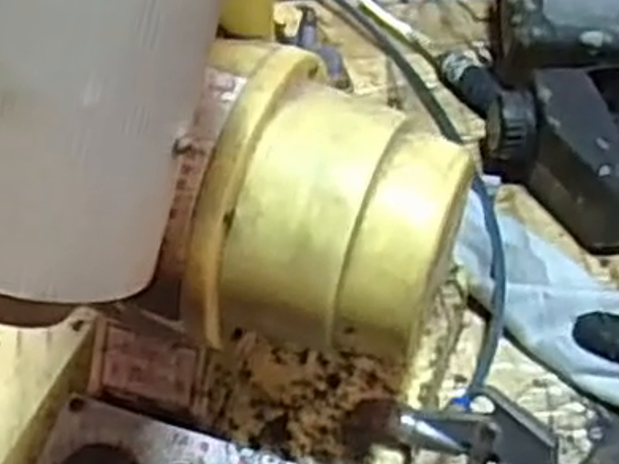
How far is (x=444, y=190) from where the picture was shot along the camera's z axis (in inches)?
14.76

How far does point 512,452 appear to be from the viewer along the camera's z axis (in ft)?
1.432

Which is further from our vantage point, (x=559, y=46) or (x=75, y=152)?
(x=559, y=46)

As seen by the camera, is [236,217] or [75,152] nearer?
[75,152]

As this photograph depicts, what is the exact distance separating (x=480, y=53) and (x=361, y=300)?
0.389m

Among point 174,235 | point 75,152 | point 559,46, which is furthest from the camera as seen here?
point 559,46

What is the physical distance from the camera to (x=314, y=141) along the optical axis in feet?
1.252

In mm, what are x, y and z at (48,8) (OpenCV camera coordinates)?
(-56, -49, 232)

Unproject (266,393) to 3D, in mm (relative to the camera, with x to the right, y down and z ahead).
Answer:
(-20, 76, 492)

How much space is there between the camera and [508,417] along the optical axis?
43.5 cm

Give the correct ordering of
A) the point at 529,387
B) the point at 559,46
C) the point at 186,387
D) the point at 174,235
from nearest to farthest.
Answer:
the point at 174,235 < the point at 186,387 < the point at 529,387 < the point at 559,46

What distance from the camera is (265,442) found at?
1.544 ft

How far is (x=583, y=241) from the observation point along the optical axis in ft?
2.010

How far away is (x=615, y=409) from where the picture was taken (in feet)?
1.767

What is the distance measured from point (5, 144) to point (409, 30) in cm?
51.5

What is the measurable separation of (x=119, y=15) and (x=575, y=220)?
43.1cm

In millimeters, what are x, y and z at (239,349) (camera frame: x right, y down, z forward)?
(-33, 57, 506)

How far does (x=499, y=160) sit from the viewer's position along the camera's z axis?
0.638 metres

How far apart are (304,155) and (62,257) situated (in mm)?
144

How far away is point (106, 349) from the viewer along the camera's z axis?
1.524ft

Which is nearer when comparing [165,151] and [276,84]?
[165,151]

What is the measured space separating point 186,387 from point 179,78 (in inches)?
9.01

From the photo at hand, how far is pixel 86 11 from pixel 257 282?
0.543ft
